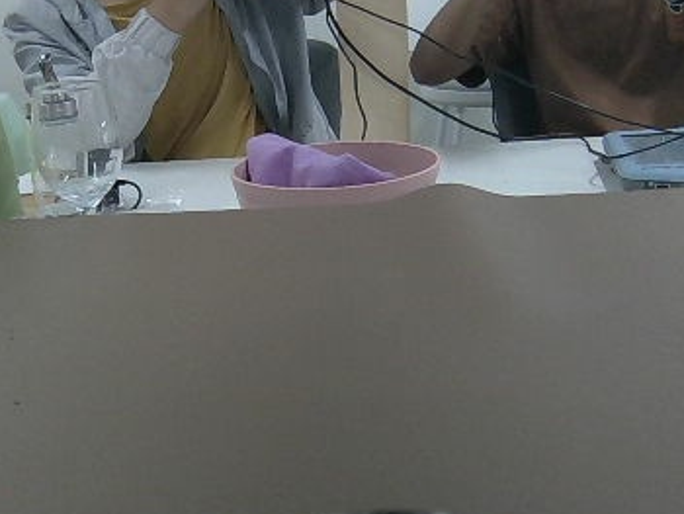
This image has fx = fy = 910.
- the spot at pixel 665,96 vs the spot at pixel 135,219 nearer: the spot at pixel 135,219
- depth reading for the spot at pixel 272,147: 0.88 metres
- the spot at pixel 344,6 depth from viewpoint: 1.22 metres
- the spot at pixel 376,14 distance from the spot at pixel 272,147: 0.42 metres
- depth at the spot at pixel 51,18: 1.36 metres
